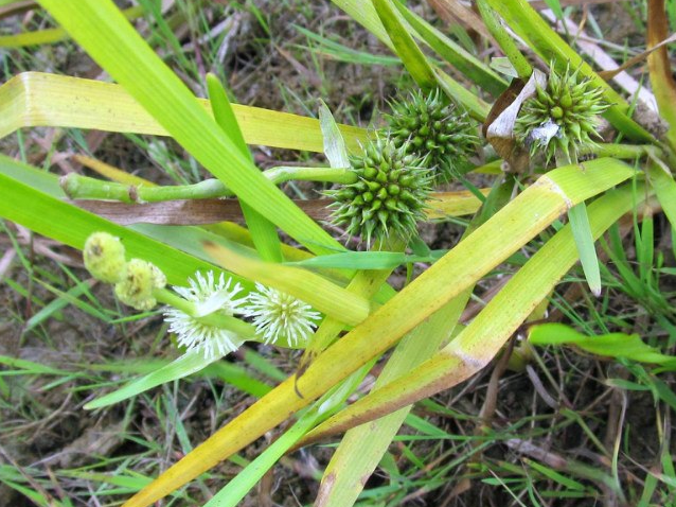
Depth reading at the green stem at (194, 191)? No need to be exact. -> 17 cm
Guess how far the small green bud cluster at (200, 300) is from the lens. No need to be exact. -> 17 cm
what is the distance from camera to point (630, 409) minus the distance to point (467, 129)
No need to be exact. -> 3 cm
